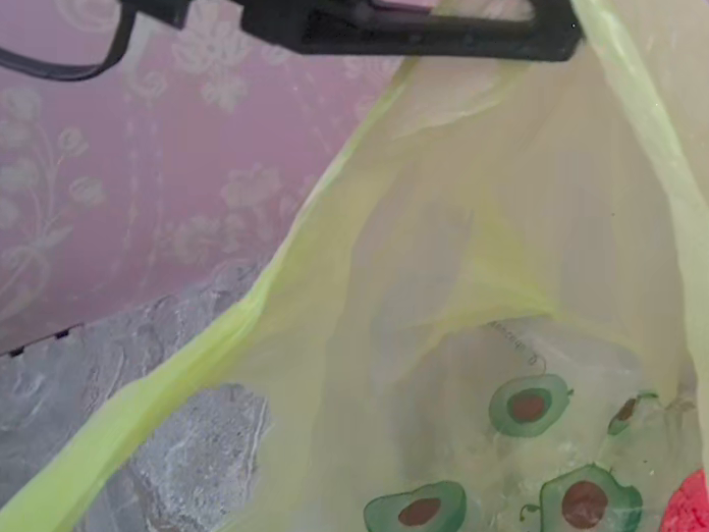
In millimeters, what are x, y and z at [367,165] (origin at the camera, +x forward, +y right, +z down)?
(227, 6, -30)

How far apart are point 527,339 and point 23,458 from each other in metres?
0.317

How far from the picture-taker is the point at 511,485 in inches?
15.68

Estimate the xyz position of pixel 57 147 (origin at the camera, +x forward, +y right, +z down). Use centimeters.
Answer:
(62.0, -20.8, -8.5)

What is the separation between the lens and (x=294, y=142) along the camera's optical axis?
2.249 feet

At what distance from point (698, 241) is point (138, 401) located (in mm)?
131

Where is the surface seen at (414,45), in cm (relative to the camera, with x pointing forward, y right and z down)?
(19.6, 1.8, -5.8)

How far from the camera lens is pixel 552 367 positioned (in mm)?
458

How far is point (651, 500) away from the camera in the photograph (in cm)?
36.2

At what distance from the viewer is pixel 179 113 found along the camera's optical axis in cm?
63.8

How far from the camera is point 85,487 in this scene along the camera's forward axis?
5.93 inches

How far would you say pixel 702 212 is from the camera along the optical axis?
0.155m

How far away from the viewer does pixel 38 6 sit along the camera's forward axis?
0.573 m

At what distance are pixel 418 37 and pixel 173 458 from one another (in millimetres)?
353

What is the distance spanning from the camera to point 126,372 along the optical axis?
557 mm

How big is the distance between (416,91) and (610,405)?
288 millimetres

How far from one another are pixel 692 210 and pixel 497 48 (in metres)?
0.073
